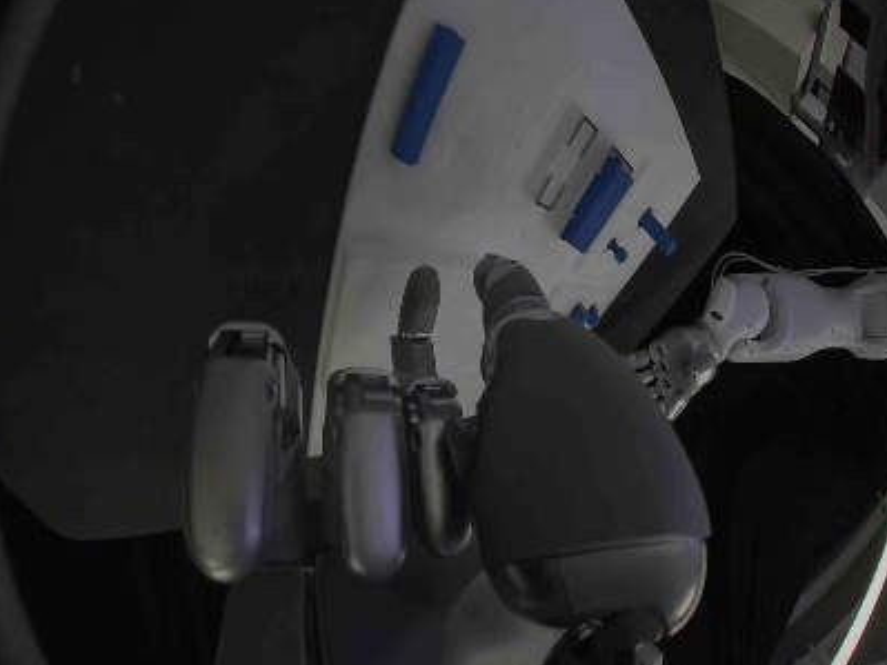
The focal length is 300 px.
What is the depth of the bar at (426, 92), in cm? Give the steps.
Actual span: about 4.9 cm
Opposite edges: (400, 159), (452, 28)
Span in the image = sqrt((452 - 400)^2 + (159 - 28)^2) = 141 px
Depth = focal length * actual span / span in the image = 300 * 4.9 / 141 = 10.4 cm
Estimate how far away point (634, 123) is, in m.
0.19
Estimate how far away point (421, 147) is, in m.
0.12
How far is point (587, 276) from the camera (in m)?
0.31
